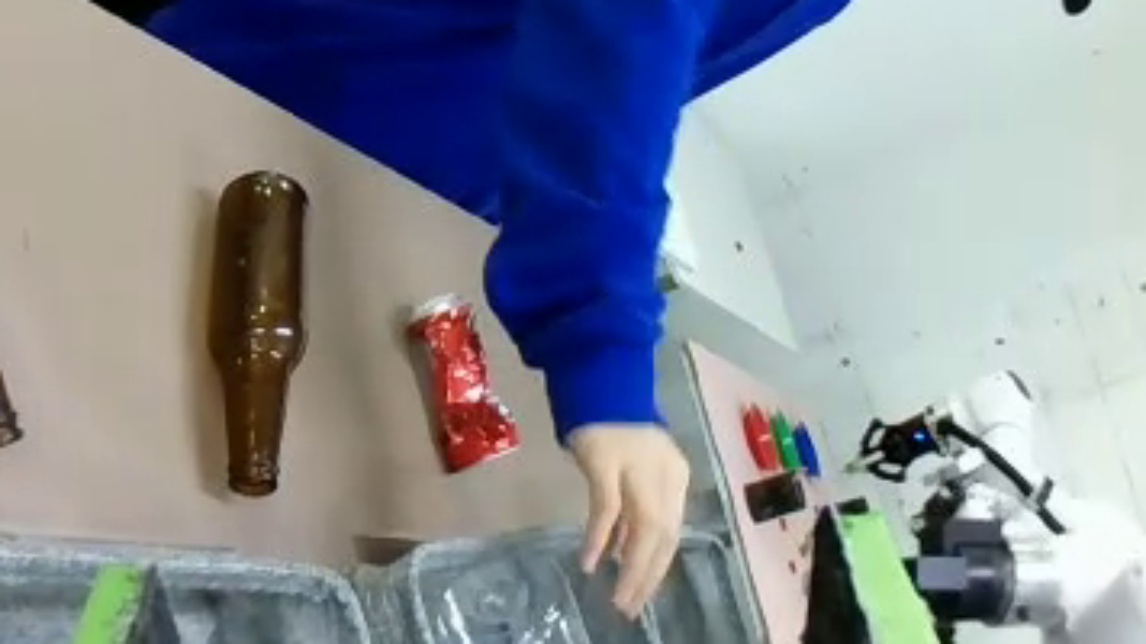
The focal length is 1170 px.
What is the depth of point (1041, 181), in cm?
335.3
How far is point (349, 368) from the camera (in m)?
0.77
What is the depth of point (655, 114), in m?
0.71
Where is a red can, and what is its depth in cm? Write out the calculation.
Position in the image: (458, 384)
Edges: (430, 300), (484, 462)
Size in the image = √((484 - 430)² + (462 - 300)²) = 171 px
True size ≈ 12.4 cm
Distance = focal length · true size / size in the image = 1170 · 12.4 / 171 = 84.8 cm
